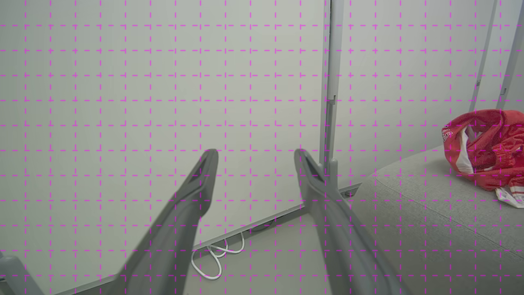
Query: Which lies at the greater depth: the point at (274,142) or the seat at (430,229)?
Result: the point at (274,142)
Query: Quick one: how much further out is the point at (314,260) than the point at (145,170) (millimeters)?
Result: 131 millimeters
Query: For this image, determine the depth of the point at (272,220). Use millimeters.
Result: 853 millimeters
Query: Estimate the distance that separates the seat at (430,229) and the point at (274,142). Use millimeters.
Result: 452 millimeters
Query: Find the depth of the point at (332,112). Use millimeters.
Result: 755 millimeters
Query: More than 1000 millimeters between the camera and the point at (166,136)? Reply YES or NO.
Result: NO
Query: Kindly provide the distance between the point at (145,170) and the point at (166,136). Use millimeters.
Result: 110 millimeters
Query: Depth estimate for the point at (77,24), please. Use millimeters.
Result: 396 millimeters
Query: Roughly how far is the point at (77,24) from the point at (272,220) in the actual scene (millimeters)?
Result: 858 millimeters
